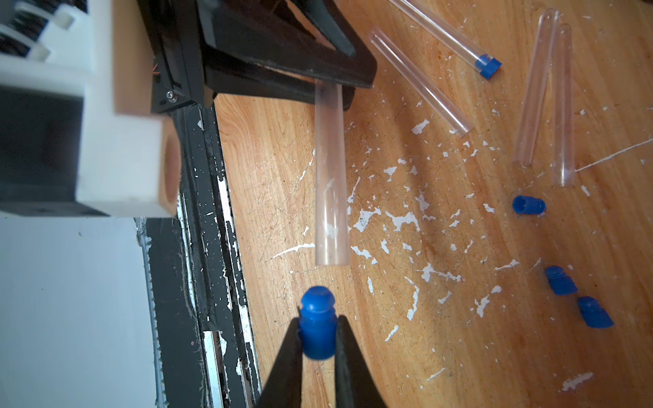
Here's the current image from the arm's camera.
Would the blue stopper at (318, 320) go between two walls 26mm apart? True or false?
True.

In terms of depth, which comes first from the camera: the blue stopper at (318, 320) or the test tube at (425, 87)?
Looks like the blue stopper.

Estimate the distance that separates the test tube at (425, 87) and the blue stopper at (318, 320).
I get 10.0in.

